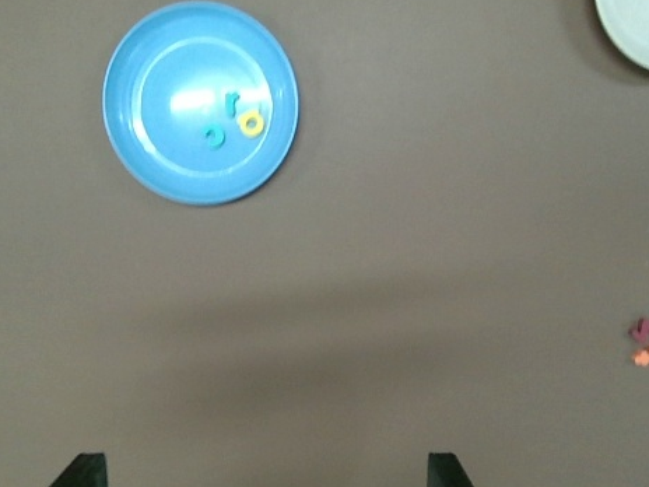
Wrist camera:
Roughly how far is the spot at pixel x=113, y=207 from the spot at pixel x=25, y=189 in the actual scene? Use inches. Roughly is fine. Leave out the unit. 4
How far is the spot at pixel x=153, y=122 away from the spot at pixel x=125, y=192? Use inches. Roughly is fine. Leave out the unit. 3
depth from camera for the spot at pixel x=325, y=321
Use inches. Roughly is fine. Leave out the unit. 24
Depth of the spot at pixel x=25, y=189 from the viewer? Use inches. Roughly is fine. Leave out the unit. 22
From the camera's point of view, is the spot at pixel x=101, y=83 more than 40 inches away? No
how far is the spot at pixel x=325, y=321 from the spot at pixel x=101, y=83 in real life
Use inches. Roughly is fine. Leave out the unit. 14
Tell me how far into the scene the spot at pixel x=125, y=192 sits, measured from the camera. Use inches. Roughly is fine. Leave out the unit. 23
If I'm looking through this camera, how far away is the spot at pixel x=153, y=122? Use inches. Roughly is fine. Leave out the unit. 22
